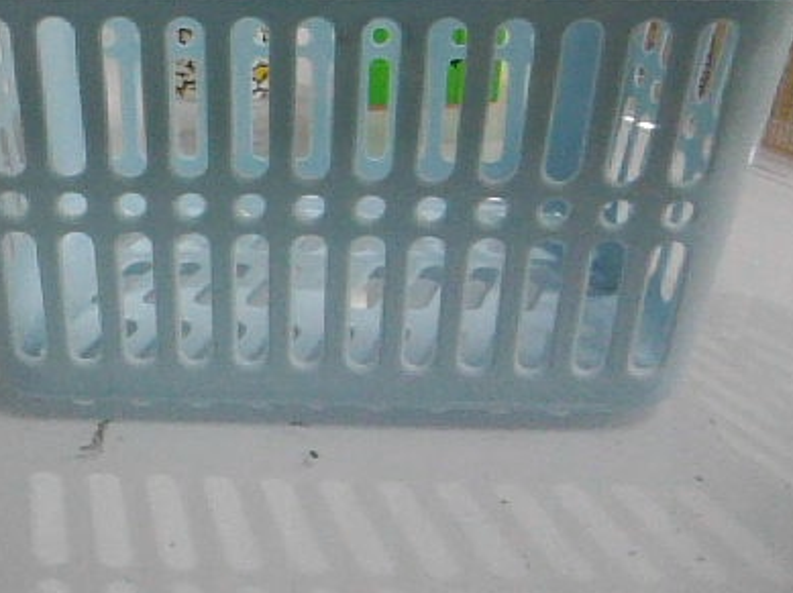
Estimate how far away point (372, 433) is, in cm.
35.7
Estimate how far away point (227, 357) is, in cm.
34.6
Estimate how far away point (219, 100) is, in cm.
30.2
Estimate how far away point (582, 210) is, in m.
0.314
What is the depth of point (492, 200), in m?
0.311
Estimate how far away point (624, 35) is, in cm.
28.8
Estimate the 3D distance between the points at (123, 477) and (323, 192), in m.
0.119
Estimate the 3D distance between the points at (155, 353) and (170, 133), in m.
0.085
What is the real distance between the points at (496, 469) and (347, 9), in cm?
16.6
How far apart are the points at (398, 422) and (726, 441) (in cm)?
11.4
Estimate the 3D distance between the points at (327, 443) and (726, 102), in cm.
17.2
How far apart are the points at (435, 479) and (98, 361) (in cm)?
12.1
